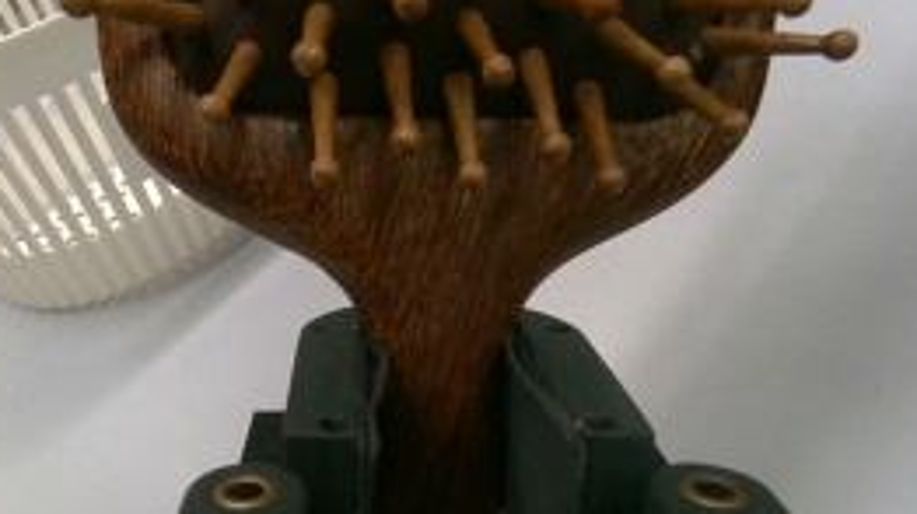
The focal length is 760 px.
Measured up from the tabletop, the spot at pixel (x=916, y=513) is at 0.0 centimetres.
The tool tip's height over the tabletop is 8.6 centimetres.
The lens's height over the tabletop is 17.4 centimetres.
